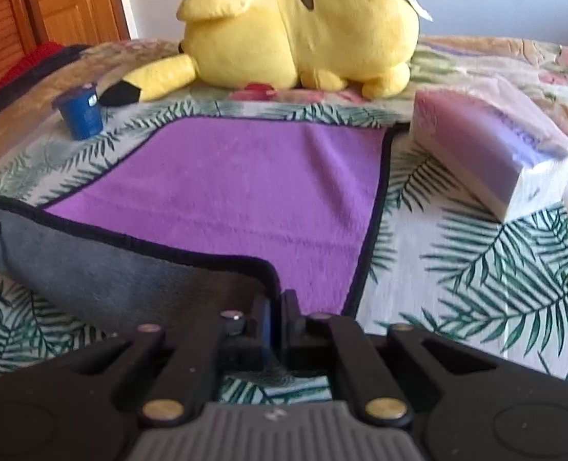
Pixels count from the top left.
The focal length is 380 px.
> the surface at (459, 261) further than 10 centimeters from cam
Yes.
